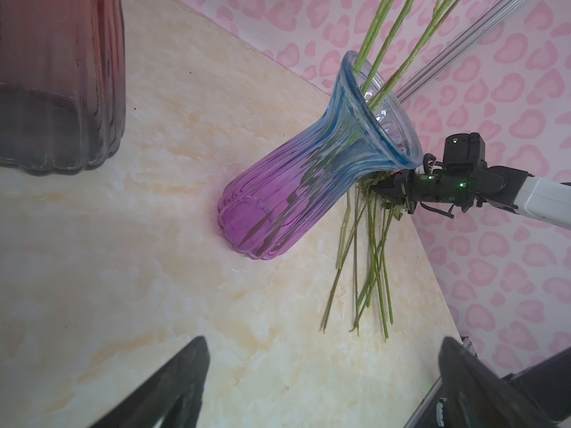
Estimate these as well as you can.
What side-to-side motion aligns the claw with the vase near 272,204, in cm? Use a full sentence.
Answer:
The arm's lateral step to align the jaws with the vase near 272,204 is 4.8 centimetres left.
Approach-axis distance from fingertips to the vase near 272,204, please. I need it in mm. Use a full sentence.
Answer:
To be level with the vase near 272,204, the gripper must still advance 163 millimetres.
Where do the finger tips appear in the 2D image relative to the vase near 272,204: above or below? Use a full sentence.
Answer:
The finger tips appear below the vase near 272,204 in the 2D image.
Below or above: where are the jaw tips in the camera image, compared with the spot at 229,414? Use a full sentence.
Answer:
The jaw tips appear above the spot at 229,414 in the camera image.
